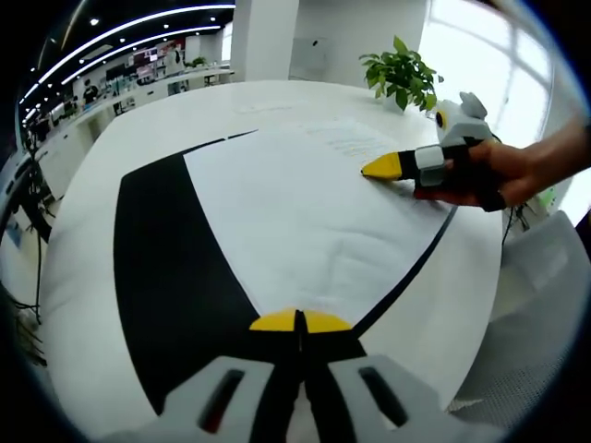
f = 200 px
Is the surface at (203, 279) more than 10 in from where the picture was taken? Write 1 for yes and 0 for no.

0

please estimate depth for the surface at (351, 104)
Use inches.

Roughly 23.3 in

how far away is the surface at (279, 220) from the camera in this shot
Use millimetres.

Roughly 175 mm

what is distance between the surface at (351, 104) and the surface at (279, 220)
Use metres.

Roughly 0.628 m

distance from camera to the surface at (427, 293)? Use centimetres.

Roughly 14.0 cm

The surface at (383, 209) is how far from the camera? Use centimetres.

Roughly 19.5 cm

